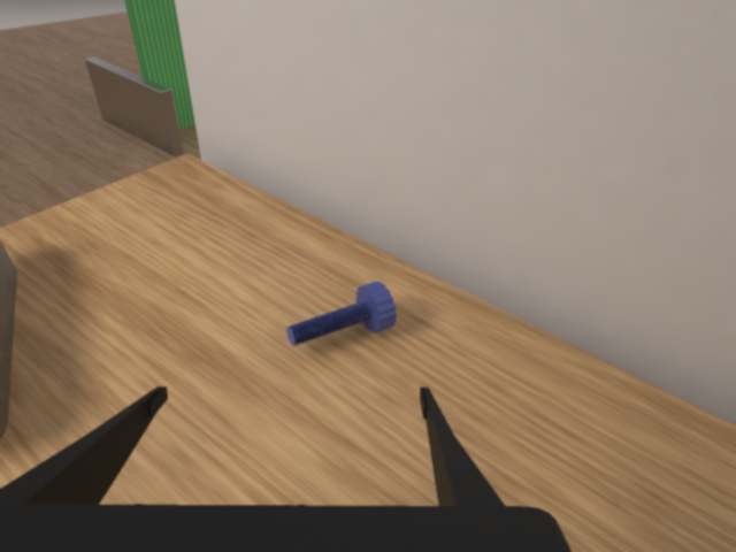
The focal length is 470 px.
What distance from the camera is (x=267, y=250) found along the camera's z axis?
17.17 inches

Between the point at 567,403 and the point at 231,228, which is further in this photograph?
the point at 231,228

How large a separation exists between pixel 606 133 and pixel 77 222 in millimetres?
457

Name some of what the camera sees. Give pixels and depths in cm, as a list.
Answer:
- bolt [367,311]: 35.3 cm

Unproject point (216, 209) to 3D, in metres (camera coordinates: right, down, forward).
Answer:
(-0.155, -0.068, 0.479)

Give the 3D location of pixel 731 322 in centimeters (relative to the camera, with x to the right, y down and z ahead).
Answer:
(25.1, 3.2, 32.1)

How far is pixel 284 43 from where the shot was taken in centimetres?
42.6

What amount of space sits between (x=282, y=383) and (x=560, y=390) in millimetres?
202

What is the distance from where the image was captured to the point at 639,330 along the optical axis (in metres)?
0.36

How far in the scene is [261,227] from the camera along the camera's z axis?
463 millimetres

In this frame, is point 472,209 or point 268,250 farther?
point 268,250

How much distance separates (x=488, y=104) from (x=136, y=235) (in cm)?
33.2

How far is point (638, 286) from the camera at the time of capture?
34.7cm

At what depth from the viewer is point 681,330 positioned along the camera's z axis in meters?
0.34

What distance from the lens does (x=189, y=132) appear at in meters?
2.62

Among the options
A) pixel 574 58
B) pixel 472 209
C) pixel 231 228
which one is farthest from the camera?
pixel 231 228

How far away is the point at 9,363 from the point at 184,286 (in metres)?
0.13

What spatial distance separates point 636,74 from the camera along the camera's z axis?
0.28 meters
